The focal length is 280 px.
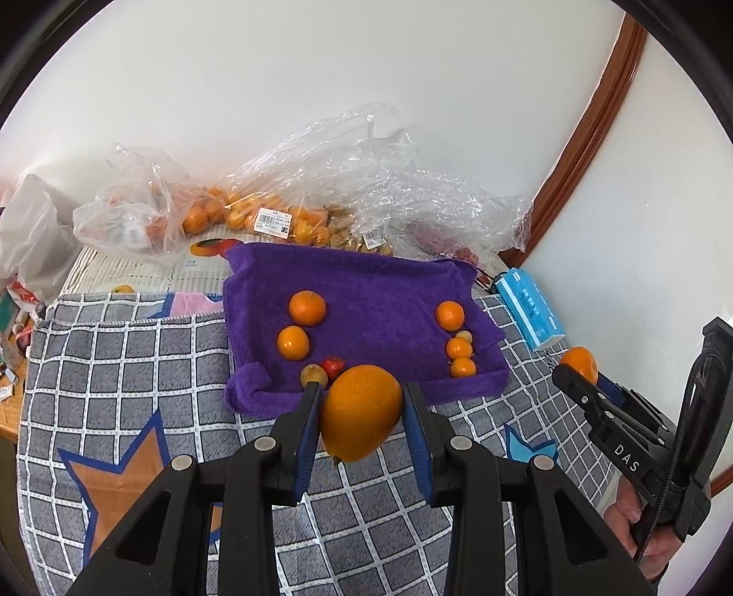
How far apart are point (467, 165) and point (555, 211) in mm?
300

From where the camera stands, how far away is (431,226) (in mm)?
422

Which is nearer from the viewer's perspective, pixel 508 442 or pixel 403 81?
pixel 508 442

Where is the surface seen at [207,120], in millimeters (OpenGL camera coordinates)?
(-232, 300, -302)

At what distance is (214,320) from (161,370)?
0.081 metres

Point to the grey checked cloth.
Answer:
[114, 348]

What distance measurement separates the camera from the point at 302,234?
39.1cm

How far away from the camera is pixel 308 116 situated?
35.1 cm

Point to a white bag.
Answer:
(32, 244)

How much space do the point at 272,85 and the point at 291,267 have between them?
0.286 meters

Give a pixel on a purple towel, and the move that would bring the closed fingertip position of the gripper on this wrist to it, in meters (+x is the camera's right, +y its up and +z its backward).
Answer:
[379,294], offset (0.027, 0.068, -0.264)

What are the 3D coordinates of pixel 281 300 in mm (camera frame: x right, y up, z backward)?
(-91, 20, -317)

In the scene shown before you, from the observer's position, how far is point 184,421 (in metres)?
0.202

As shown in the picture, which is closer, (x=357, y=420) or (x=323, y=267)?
(x=357, y=420)

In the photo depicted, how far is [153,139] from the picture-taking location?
0.284 meters

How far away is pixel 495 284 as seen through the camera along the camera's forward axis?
1.666ft

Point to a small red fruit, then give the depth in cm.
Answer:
[332, 365], 27.1 cm

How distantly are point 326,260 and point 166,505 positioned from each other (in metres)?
0.345

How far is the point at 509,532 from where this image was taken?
0.709ft

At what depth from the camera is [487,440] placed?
299 millimetres

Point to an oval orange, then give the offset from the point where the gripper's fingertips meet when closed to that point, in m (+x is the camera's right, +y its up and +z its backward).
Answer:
[362, 410], offset (0.001, 0.002, 0.032)

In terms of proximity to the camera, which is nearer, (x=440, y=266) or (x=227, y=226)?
(x=227, y=226)
